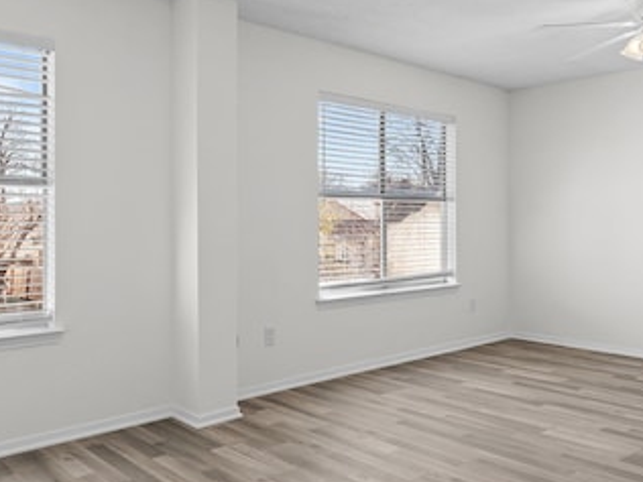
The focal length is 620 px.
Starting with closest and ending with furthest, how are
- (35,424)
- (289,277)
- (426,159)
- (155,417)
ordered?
(35,424)
(155,417)
(289,277)
(426,159)

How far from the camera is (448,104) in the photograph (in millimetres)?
6211

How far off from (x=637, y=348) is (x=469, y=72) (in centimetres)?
299

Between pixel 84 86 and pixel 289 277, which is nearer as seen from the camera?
pixel 84 86

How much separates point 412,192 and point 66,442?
3818mm

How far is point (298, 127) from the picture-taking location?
185 inches

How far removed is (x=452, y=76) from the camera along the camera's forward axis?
246 inches

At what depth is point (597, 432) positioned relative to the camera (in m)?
4.01

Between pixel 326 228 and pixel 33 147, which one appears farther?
pixel 326 228

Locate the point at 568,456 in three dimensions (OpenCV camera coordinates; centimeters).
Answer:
(127, 114, 357)

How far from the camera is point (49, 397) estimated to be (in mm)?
3252

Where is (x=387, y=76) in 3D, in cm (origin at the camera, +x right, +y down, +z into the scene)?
(54, -144, 552)

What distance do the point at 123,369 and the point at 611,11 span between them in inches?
155

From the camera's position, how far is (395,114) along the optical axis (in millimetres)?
5710

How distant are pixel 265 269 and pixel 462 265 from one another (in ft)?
8.61

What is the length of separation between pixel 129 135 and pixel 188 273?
925 mm

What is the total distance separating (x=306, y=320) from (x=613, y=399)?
7.19 feet

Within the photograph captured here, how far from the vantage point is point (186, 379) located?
378cm

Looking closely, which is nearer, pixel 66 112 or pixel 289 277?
pixel 66 112

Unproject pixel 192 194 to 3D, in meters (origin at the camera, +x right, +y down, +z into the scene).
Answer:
(-0.81, -0.29, 3.71)

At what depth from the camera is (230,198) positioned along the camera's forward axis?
388cm

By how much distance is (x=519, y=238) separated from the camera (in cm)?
700

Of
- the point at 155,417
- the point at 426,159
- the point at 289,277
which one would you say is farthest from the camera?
the point at 426,159
